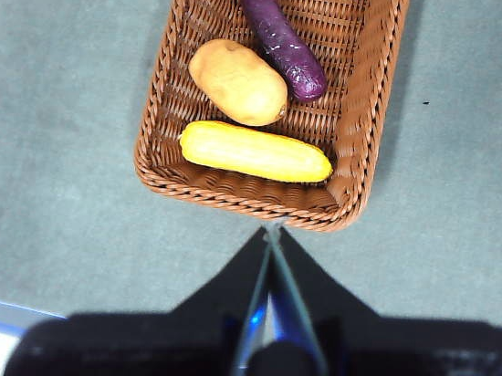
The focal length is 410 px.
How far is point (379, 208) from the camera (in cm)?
37.4
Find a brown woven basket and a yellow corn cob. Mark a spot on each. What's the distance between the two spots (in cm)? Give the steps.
Brown woven basket: at (371, 75), depth ≈ 33.4 cm
Yellow corn cob: at (256, 152), depth ≈ 33.9 cm
Offset across the image ≈ 11.3 cm
Depth offset = 33.9 - 33.4 = 0.5 cm
Total distance = √(offset across the image² + depth offset²) = √(11.3² + 0.5²) = 11.3 cm
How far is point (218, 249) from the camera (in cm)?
38.5
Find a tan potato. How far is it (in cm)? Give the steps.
Pixel: (239, 80)
Opposite edges: (198, 48), (280, 118)
Span in pixels = √((280 - 198)² + (118 - 48)²) = 108 px
Actual span ≈ 9.0 cm
Distance = focal length × actual span / span in pixels = 410 × 9.0 / 108 = 34.2 cm
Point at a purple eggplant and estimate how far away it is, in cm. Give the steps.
Pixel: (277, 26)
Opposite edges: (255, 35), (285, 17)
Span in pixels = √((285 - 255)² + (35 - 17)²) = 35 px
Actual span ≈ 3.0 cm
Distance = focal length × actual span / span in pixels = 410 × 3.0 / 35 = 35.1 cm
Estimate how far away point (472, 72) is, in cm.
37.8
